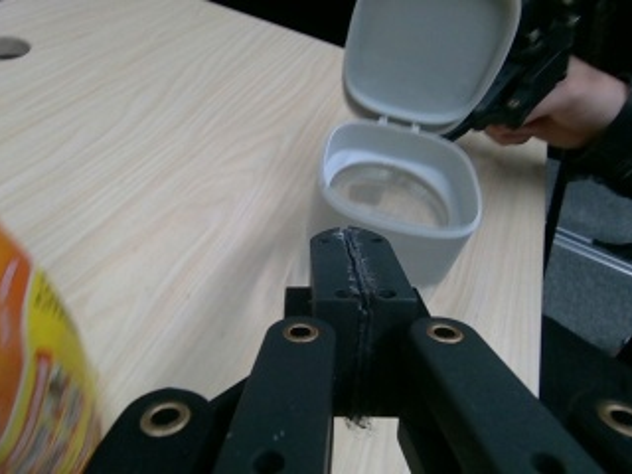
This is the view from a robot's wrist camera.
**What's the distance to the surface at column 188, row 360 from the camera position?**
8.9in

**Tell me the distance between the lid near column 427, row 60 and the container near column 397, row 204.**
2.9in

**Looking at this photo, would you say the surface at column 224, row 316 is nearer to the camera than the surface at column 93, row 192?**
yes

**How far apart, point to point, are the surface at column 224, row 316 and the surface at column 93, row 192?**
5.3in

**closer to camera: the surface at column 70, row 449 or the lid near column 427, row 60?**
the surface at column 70, row 449

**farther from camera: the container near column 397, row 204 than the surface at column 182, row 174?**
no

